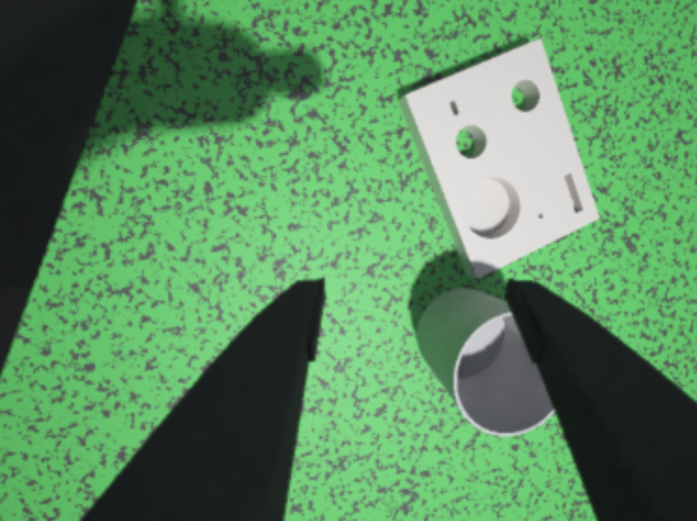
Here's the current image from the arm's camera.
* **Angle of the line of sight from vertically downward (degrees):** 13°
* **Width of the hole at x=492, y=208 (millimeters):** 53 mm
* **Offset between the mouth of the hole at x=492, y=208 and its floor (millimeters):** 18 mm
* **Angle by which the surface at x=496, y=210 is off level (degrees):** 0°
